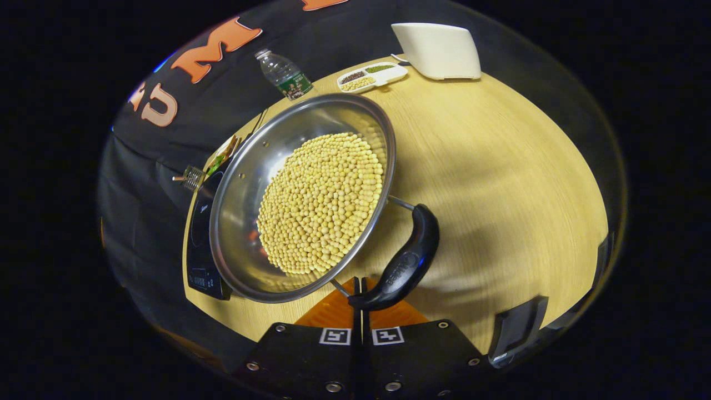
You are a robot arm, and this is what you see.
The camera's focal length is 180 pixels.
Question: Find the distance between pixel [475, 130] and the camera. Report lengths in metres. No need to be exact. Digits only.
Answer: 0.16

Question: What distance is pixel [395, 183] from the camera at in metres? No need to be exact. Digits only.
Answer: 0.18

Question: Pixel [450, 149] and pixel [368, 76]: which of them is farther from the lens?
Answer: pixel [368, 76]

